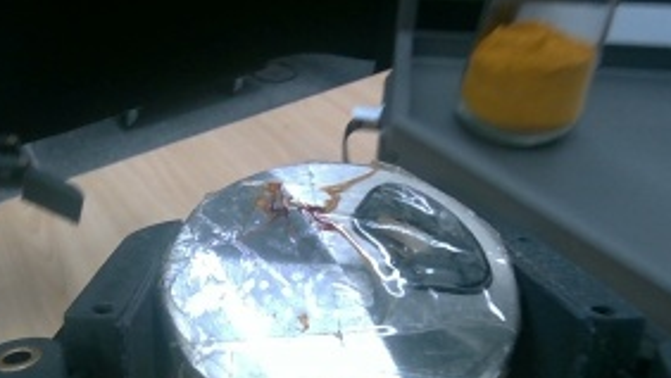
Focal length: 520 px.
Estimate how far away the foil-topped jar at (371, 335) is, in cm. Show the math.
Actual size ~ 4.9 cm
Opposite edges: (167, 335), (515, 335)
Size in pixels = 515 - 167 = 348 px
Depth = focal length * actual size / size in pixels = 520 * 4.9 / 348 = 7.3 cm
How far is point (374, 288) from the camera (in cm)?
7.6
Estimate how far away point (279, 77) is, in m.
1.961
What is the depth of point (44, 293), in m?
0.368
